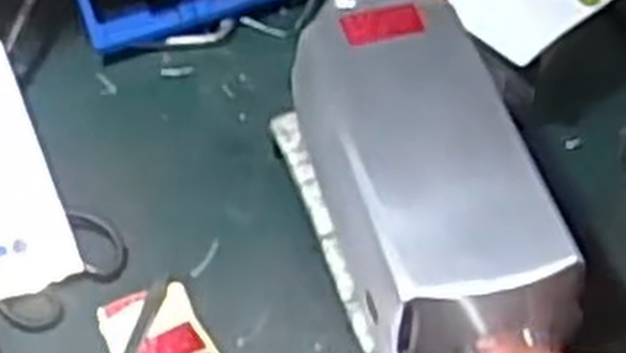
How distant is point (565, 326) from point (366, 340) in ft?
0.533

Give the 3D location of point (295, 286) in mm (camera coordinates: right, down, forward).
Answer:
(-16, 98, 1021)

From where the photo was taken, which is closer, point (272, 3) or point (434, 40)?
point (434, 40)

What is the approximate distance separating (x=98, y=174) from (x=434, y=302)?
1.391 feet

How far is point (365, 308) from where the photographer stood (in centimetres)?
89.7

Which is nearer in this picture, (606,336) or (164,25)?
(606,336)

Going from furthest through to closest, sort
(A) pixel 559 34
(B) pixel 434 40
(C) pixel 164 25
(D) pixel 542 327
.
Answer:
(C) pixel 164 25
(A) pixel 559 34
(B) pixel 434 40
(D) pixel 542 327

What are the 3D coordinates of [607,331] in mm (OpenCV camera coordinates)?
(251, 133, 1001)

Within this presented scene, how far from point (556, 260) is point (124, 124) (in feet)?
1.662

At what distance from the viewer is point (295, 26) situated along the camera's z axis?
4.108 ft

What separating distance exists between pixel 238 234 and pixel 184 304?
0.094 m

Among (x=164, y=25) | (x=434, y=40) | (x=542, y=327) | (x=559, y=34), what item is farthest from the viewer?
(x=164, y=25)

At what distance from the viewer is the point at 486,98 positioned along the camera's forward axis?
948mm

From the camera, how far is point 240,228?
1064 mm

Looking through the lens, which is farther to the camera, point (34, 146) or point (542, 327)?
point (34, 146)

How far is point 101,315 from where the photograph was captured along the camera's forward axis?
0.998m

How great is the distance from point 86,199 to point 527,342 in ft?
1.524

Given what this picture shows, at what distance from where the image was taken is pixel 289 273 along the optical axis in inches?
40.54

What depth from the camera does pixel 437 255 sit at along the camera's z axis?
83.3cm

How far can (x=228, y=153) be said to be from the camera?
44.37 inches

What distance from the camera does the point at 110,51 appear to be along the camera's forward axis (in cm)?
119.9

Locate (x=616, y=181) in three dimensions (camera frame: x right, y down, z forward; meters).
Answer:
(0.273, 0.005, 1.060)

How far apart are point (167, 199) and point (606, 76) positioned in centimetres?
44.1
